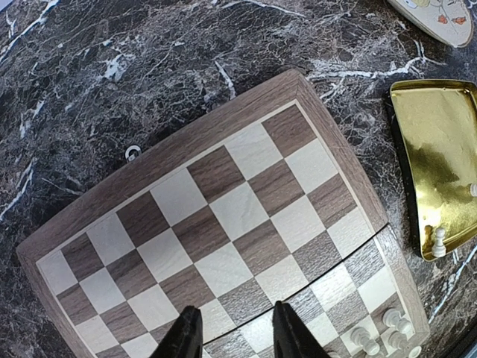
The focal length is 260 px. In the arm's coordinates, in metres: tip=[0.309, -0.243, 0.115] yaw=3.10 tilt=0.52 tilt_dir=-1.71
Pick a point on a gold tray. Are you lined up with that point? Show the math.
Gold tray: pixel (434, 121)
Where the gripper would land: (231, 270)
Offset right in the picture ≈ 0.219 m
Offset up in the picture ≈ 0.123 m
Picture right, in the arm's axes = (cos(yaw), sin(yaw)) = (cos(3.10), sin(3.10)) = (-0.999, 0.042)
Picture up, in the arm's axes = (-sin(yaw), cos(yaw)) = (-0.042, -0.999)
Move = offset right * picture right + offset up * picture up = 0.219 * (-0.999, 0.042) + 0.123 * (-0.042, -0.999) = (-0.224, -0.114) m
New position = tip + move = (0.309, -0.243) + (-0.224, -0.114) = (0.085, -0.357) m
Length of the move = sqrt((-0.224)^2 + (-0.114)^2) = 0.251 m
Lined up (within 0.02 m)? 0.251 >= 0.02, so no
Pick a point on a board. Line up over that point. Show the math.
Board: pixel (249, 205)
Where the gripper would land: (231, 270)
Offset right in the picture ≈ 0.013 m
Offset up in the picture ≈ 0.045 m
Picture right, in the arm's axes = (cos(yaw), sin(yaw)) = (cos(3.10), sin(3.10)) = (-0.999, 0.042)
Picture up, in the arm's axes = (-sin(yaw), cos(yaw)) = (-0.042, -0.999)
Move = offset right * picture right + offset up * picture up = 0.013 * (-0.999, 0.042) + 0.045 * (-0.042, -0.999) = (-0.015, -0.044) m
New position = tip + move = (0.309, -0.243) + (-0.015, -0.044) = (0.294, -0.287) m
Length of the move = sqrt((-0.015)^2 + (-0.044)^2) = 0.046 m
Lined up to begin with (within 0.02 m)? 0.046 >= 0.02, so no
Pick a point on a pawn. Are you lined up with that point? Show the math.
Pawn: pixel (393, 318)
Where the gripper would land: (231, 270)
Offset right in the picture ≈ 0.130 m
Offset up in the picture ≈ -0.055 m
Picture right, in the arm's axes = (cos(yaw), sin(yaw)) = (cos(3.10), sin(3.10)) = (-0.999, 0.042)
Picture up, in the arm's axes = (-sin(yaw), cos(yaw)) = (-0.042, -0.999)
Move = offset right * picture right + offset up * picture up = 0.130 * (-0.999, 0.042) + (-0.055) * (-0.042, -0.999) = (-0.128, 0.060) m
New position = tip + move = (0.309, -0.243) + (-0.128, 0.060) = (0.181, -0.183) m
Length of the move = sqrt((-0.128)^2 + 0.060^2) = 0.141 m
Lined up (within 0.02 m)? 0.141 >= 0.02, so no
